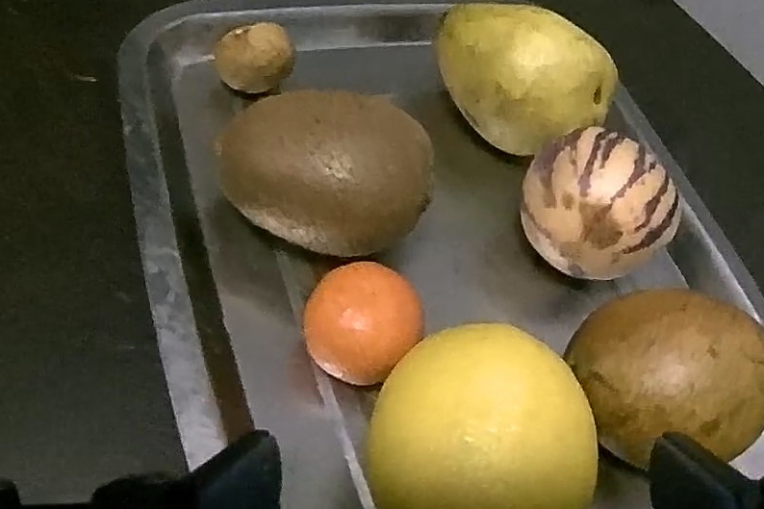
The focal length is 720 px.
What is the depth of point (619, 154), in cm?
22.1
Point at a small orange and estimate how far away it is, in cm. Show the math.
Pixel: (364, 321)
Endpoints: (318, 366), (400, 276)
Apparent size = sqrt((400 - 318)**2 + (366 - 276)**2) = 122 px
Actual size ~ 3.3 cm
Depth = focal length * actual size / apparent size = 720 * 3.3 / 122 = 19.5 cm
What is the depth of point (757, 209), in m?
0.315
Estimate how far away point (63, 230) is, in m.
0.200
